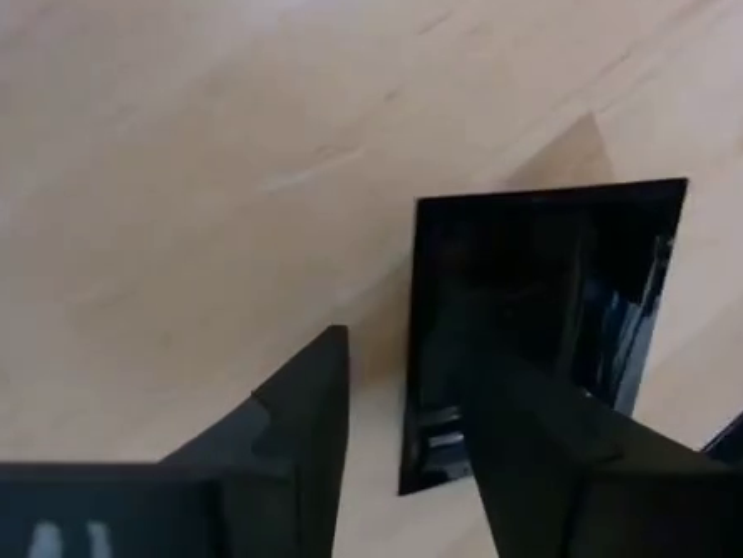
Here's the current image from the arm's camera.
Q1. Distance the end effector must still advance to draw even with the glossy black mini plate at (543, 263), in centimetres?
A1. Around 1.7 centimetres forward.

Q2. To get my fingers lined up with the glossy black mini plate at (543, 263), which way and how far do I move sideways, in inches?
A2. Just about 1.2 inches to the right.

